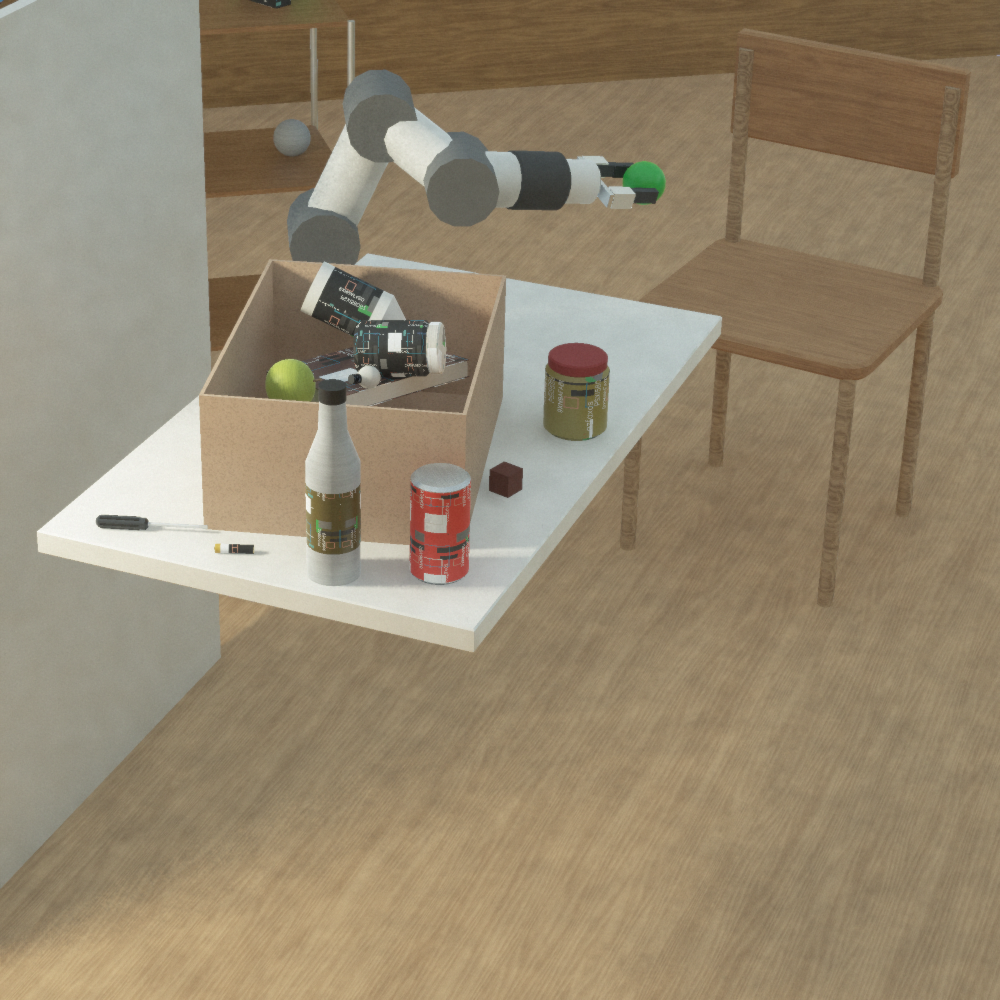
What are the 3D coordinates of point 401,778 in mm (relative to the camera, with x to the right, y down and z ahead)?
(-150, 423, 3667)

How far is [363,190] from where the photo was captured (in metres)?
3.08

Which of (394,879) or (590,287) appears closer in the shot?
(394,879)

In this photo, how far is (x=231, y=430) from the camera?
270.0cm

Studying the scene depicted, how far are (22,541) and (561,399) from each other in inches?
31.73

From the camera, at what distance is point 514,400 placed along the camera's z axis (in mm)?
3084

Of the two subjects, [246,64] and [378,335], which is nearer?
[378,335]

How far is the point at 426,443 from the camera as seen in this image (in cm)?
268.0

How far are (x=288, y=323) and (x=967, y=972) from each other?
1.28 metres

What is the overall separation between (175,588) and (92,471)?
38.2 centimetres

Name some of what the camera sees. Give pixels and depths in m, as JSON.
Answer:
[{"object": "jar", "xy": [400, 347], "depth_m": 2.822}, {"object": "screwdriver", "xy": [135, 523], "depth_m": 2.749}]

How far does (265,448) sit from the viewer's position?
2.71m

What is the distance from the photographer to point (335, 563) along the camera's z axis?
264.4cm

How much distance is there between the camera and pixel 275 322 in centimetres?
307.0

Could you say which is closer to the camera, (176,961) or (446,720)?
(176,961)

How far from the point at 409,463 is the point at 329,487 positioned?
0.13m

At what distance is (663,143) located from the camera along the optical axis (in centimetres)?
620.1

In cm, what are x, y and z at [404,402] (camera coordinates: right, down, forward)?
(-12.1, -12.4, 306.4)
